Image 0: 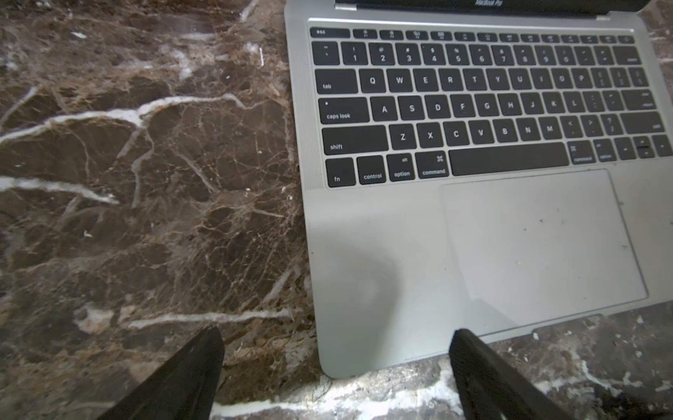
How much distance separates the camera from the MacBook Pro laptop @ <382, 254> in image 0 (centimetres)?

Looks like 13.4 cm.

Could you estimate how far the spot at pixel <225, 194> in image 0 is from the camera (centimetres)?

Somewhere near 13.4 cm.

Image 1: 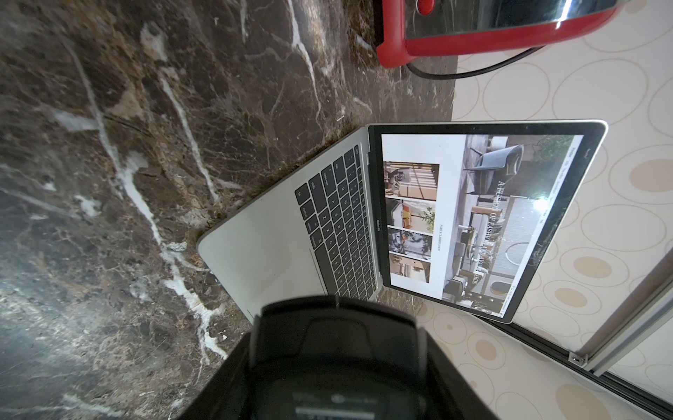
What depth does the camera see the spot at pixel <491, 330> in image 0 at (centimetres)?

I'd say 13.8 cm.

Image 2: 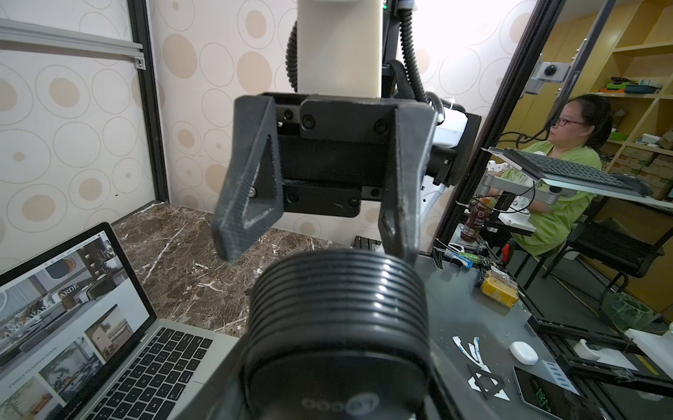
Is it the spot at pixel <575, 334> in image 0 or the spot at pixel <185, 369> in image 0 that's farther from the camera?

The spot at pixel <575, 334> in image 0, I'd say.

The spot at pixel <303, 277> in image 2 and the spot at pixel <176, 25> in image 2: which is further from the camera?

That would be the spot at pixel <176, 25> in image 2.

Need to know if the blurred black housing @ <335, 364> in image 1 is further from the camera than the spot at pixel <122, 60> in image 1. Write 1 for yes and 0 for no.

0

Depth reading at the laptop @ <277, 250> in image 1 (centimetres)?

Maybe 23.1 cm.

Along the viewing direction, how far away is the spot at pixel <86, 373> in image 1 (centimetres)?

Depth: 15.1 cm.

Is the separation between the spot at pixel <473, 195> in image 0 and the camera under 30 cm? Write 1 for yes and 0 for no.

1

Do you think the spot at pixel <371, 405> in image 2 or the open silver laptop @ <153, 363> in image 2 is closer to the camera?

The spot at pixel <371, 405> in image 2, by the look of it.

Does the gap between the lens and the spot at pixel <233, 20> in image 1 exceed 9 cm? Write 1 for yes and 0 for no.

1

